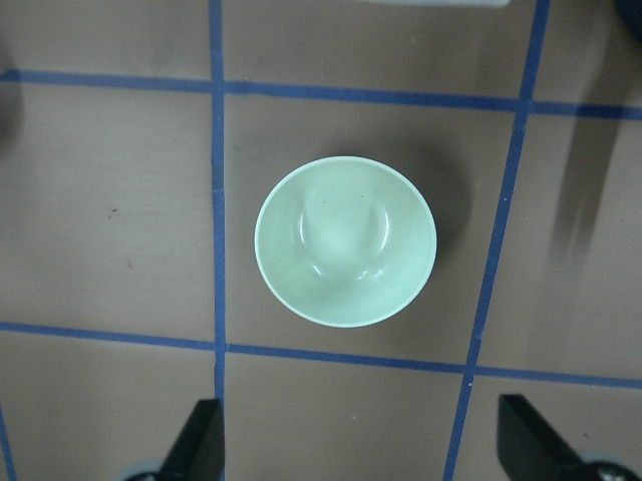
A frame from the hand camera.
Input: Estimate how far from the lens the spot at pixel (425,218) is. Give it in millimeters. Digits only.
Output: 338
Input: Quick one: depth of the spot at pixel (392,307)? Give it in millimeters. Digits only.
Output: 361
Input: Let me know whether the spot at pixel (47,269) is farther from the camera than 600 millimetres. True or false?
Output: False.
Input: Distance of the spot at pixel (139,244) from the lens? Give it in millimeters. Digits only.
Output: 420
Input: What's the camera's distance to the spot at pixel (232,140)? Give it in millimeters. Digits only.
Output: 382
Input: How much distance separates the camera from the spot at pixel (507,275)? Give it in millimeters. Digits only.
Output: 403
